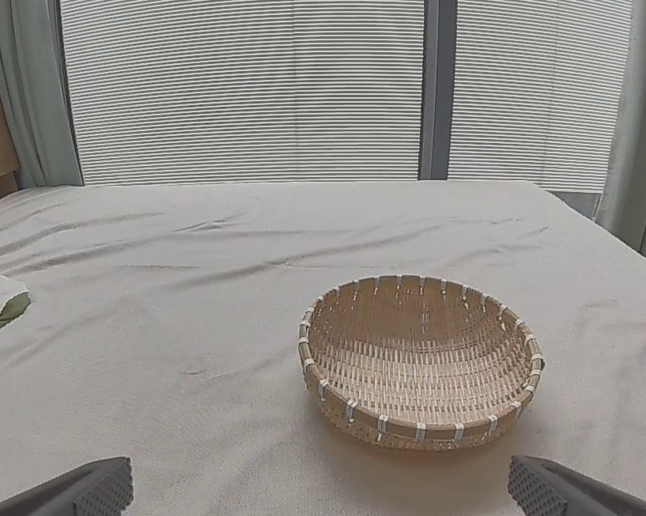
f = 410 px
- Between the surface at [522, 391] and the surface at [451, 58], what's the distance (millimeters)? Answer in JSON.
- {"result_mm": 1194}
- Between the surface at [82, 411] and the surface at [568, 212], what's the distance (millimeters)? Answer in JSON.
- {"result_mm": 1237}
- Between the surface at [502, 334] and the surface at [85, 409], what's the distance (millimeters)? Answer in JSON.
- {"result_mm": 522}
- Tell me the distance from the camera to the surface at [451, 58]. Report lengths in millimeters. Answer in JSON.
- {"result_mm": 1250}
